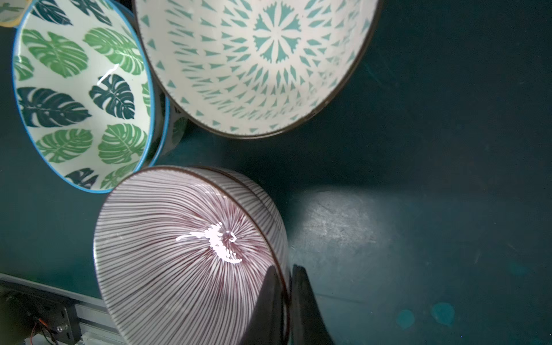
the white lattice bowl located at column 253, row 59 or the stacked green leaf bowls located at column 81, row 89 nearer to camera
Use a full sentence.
For the white lattice bowl located at column 253, row 59 versus the stacked green leaf bowls located at column 81, row 89, closer to the camera is the white lattice bowl.

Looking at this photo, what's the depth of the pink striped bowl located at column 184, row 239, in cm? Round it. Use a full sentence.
The z-distance from the camera to the pink striped bowl located at column 184, row 239 is 13 cm.

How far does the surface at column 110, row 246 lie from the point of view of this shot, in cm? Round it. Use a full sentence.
From the lens, the surface at column 110, row 246 is about 11 cm away.

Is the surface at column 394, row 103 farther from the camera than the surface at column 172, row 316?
Yes

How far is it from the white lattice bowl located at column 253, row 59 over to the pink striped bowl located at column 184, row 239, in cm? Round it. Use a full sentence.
distance from the white lattice bowl located at column 253, row 59 to the pink striped bowl located at column 184, row 239 is roughly 13 cm

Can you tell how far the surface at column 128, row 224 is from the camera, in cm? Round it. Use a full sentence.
Along the camera's viewing axis, the surface at column 128, row 224 is 11 cm out.

